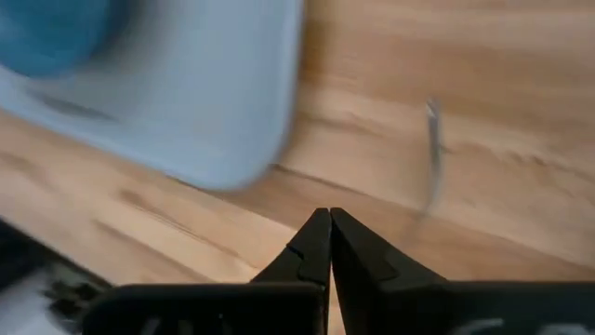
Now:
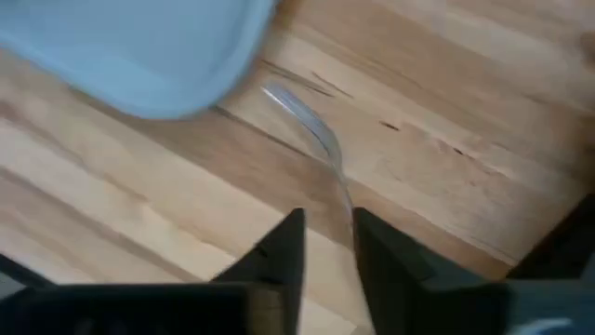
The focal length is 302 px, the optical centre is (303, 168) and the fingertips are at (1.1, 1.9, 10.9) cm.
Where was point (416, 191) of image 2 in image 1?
[496, 213]
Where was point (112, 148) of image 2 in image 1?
[206, 215]
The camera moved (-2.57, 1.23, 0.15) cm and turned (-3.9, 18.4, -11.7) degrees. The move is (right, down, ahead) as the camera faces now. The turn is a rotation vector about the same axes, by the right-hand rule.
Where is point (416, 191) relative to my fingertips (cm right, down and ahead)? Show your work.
Match in image 1: (496, 213)
Lens distortion: small
Corrected for the turn = (496, 213) rotated by (3.9, -18.4, 11.7) degrees = (370, 212)
Parallax in x = 370 - 416 = -46 px
Pixels from centre = 370 - 303 = 67 px
Depth = (focal length * move right - pixels from centre * move ahead) / parallax = (302 * (-2.57) - 67 * 0.15) / (-46) = (-776.14 - 10.05) / (-46) = -786.19 / (-46) = 17.1 cm
Right of the camera = (x - centre x) * depth / focal length = (416 - 303) * 17.1 / 302 = 6.4 cm
Down from the camera = (y - centre y) * depth / focal length = (191 - 168) * 17.1 / 302 = 1.3 cm
Offset = (right, down, depth) - fingertips = (6.4, 1.3, 17.1) - (1.1, 1.9, 10.9) = (5.3, -0.6, 6.2) cm
Would the fingertips close on that exact spot? no
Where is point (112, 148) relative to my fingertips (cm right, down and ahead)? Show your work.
Match in image 1: (206, 215)
Lens distortion: small
Corrected for the turn = (206, 215) rotated by (3.9, -18.4, 11.7) degrees = (76, 165)
Parallax in x = 76 - 112 = -36 px
Pixels from centre = 76 - 303 = -227 px
Depth = (focal length * move right - pixels from centre * move ahead) / parallax = (302 * (-2.57) - (-227) * 0.15) / (-36) = (-776.14 - (-34.05)) / (-36) = -742.09 / (-36) = 20.6 cm
Right of the camera ≈ -13.2 cm
Down from the camera ≈ -1.4 cm
Offset = (right, down, depth) - fingertips = (-13.2, -1.4, 20.6) - (1.1, 1.9, 10.9) = (-14.3, -3.3, 9.7) cm
Would the fingertips close on that exact spot? no
